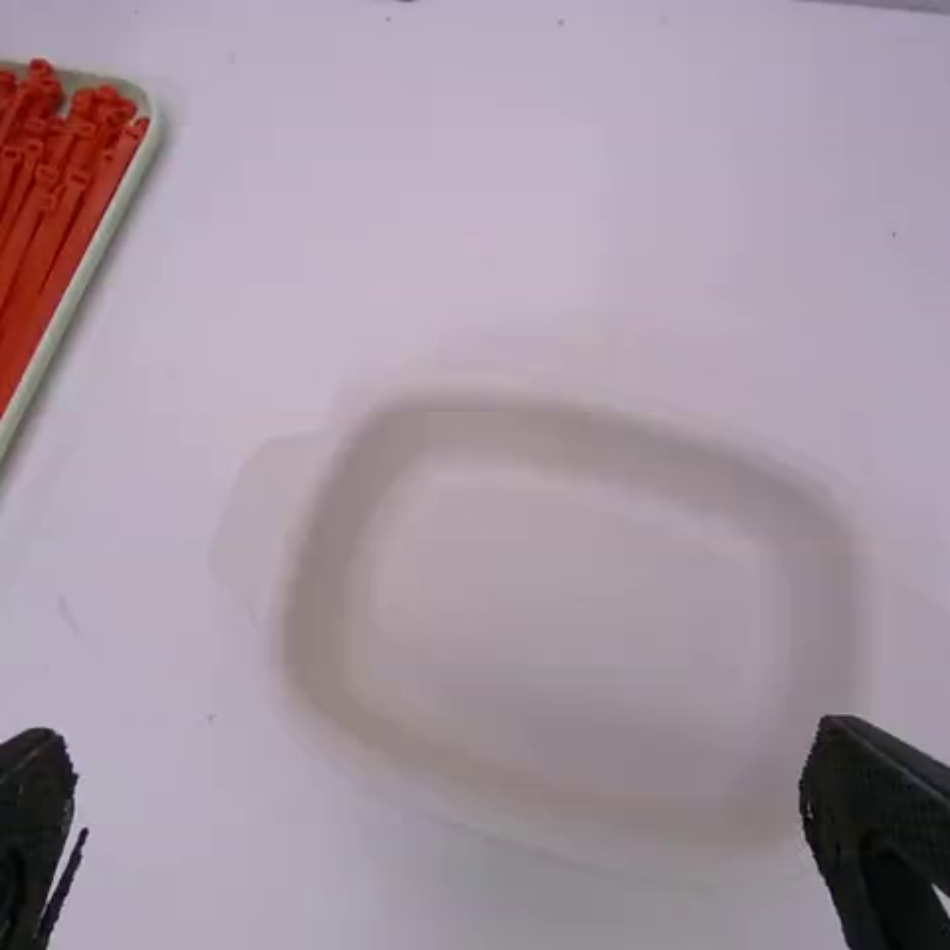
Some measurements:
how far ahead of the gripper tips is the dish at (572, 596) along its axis 16.8 centimeters
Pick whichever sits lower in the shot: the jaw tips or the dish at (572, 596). the jaw tips
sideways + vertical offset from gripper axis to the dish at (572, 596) 4.9 centimeters to the right, 8.9 centimeters down
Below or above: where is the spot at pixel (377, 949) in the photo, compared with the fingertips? below
